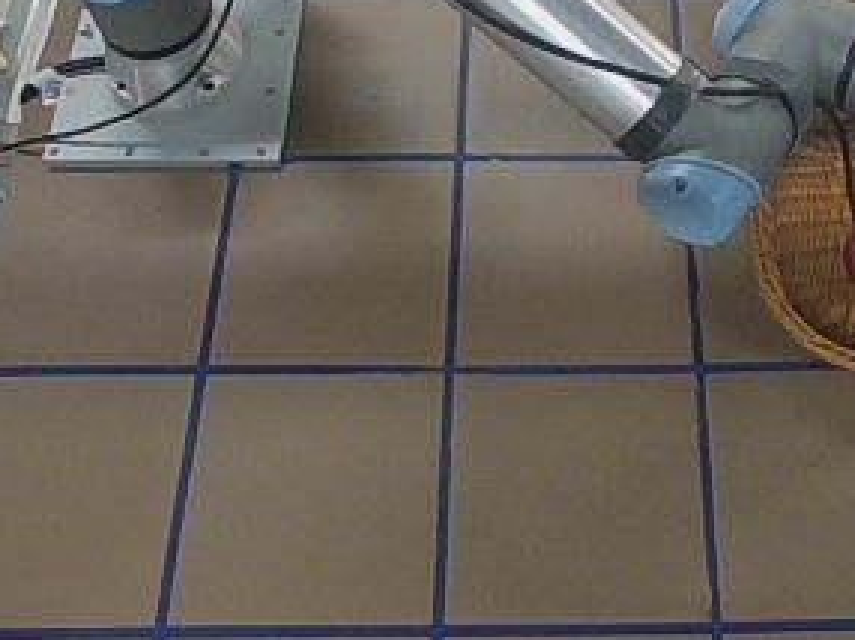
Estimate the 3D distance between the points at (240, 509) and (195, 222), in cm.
31.1
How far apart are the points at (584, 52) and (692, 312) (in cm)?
43.4
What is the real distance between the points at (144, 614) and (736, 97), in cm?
67.4
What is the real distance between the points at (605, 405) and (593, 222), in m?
0.197
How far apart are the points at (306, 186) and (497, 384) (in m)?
0.305
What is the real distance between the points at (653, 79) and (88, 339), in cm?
66.8
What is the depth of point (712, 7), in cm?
127.8
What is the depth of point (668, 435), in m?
1.030
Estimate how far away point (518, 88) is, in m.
1.229
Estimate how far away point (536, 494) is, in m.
1.005
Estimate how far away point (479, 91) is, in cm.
122.2
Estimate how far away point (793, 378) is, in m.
1.058
